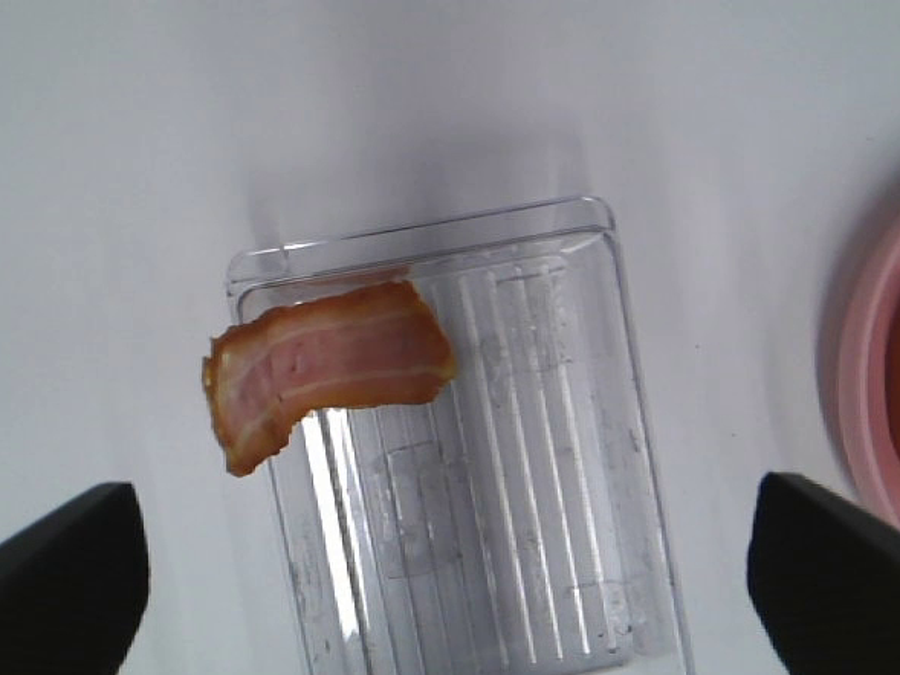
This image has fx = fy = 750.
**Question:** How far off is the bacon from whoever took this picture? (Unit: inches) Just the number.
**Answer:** 11.6

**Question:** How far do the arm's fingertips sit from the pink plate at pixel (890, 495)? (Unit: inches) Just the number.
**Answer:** 10.0

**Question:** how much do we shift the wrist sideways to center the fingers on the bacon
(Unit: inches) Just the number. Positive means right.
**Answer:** -1.1

